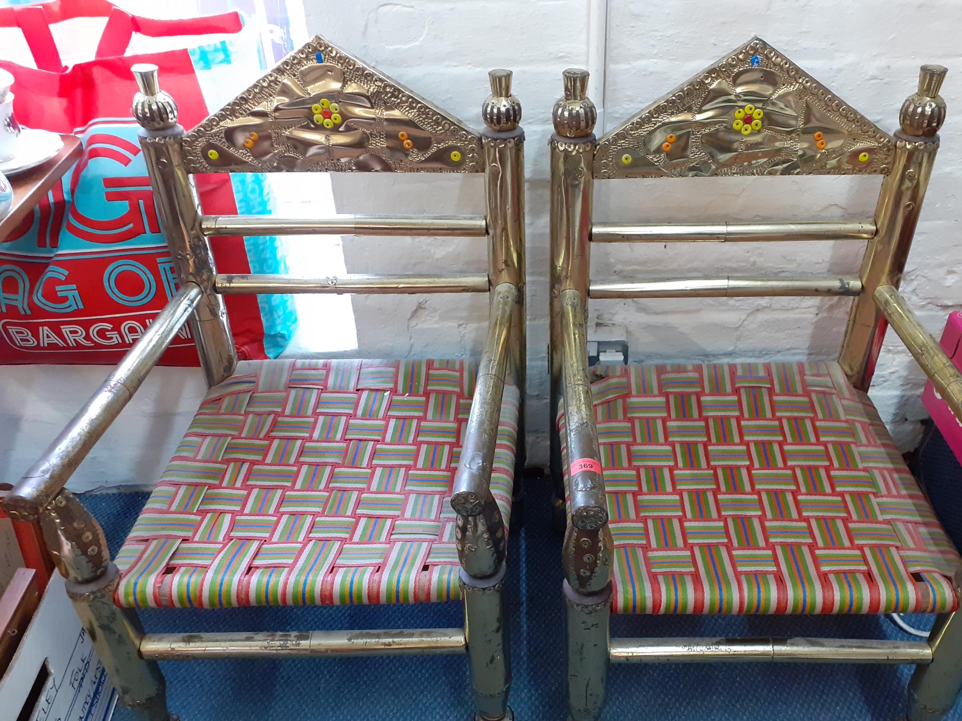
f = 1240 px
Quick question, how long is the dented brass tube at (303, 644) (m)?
The overall length of the dented brass tube at (303, 644) works out to 0.411 m.
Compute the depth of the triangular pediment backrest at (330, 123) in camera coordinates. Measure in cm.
In camera coordinates, the triangular pediment backrest at (330, 123) has a depth of 162.2 cm.
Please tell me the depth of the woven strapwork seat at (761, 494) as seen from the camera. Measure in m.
The woven strapwork seat at (761, 494) is at a depth of 1.630 m.
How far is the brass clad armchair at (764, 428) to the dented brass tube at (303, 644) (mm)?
The vector from the brass clad armchair at (764, 428) to the dented brass tube at (303, 644) has a length of 686 mm.
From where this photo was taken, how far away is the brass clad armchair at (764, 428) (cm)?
The camera is separated from the brass clad armchair at (764, 428) by 172.2 cm.
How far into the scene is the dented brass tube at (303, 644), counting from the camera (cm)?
Looking through the camera, the dented brass tube at (303, 644) is about 157.2 cm away.
